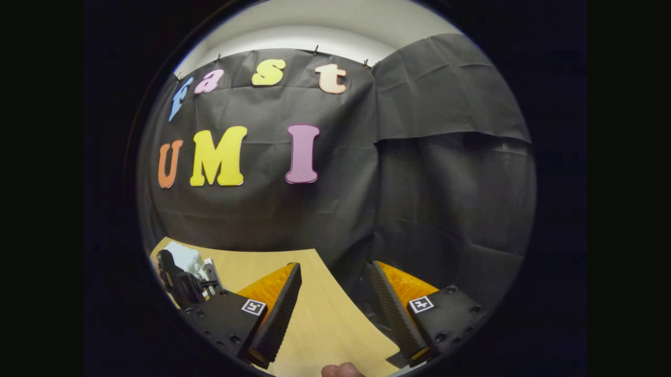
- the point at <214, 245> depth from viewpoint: 30.1 inches
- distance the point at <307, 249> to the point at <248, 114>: 34.8 inches
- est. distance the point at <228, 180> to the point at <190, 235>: 16.4 inches
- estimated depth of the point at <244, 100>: 26.3 inches
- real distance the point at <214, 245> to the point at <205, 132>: 27.3 inches
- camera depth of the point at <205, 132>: 25.3 inches
